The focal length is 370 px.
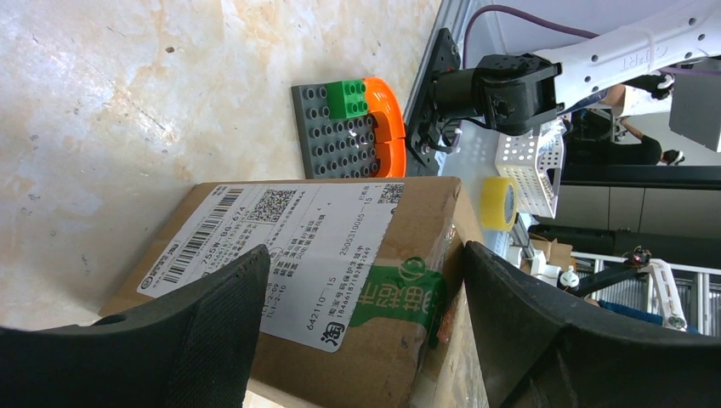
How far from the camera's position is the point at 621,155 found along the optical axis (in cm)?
364.3

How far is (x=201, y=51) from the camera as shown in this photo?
0.24 metres

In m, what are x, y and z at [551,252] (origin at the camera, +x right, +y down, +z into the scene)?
(1.526, 0.397, 3.019)

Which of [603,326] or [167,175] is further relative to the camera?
[167,175]

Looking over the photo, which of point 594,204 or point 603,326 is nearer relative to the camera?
point 603,326

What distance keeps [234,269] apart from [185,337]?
0.04m

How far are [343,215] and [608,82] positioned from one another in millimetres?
411

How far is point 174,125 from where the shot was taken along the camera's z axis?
22.5 centimetres

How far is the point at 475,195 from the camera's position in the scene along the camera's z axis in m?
0.68

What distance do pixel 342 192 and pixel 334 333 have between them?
0.06 m

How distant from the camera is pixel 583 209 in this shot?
391.4 cm

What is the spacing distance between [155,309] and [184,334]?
0.01m

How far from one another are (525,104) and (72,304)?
436mm

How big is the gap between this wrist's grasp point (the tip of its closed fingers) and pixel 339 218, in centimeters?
1.8

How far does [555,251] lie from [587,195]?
3.875ft

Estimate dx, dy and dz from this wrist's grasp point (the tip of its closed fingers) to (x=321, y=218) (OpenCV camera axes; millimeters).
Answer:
(-19, -13, 9)

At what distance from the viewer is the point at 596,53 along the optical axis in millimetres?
403

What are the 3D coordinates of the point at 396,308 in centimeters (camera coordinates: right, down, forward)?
(1.0, 3.4, 11.9)

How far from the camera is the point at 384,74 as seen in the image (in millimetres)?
412

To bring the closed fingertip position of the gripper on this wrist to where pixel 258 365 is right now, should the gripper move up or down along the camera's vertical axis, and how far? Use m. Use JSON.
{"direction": "down", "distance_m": 0.037}

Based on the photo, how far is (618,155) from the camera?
3656 mm

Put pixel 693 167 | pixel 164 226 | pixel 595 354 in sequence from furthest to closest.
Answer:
pixel 693 167
pixel 164 226
pixel 595 354

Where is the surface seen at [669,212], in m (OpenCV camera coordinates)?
(2.912, 0.086, 3.489)

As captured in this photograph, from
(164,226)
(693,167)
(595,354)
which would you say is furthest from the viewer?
(693,167)

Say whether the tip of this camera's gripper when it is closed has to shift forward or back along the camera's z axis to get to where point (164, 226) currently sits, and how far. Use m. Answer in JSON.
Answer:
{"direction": "forward", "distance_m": 0.074}

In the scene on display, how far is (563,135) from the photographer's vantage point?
90.7 centimetres

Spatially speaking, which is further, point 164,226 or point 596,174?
point 596,174
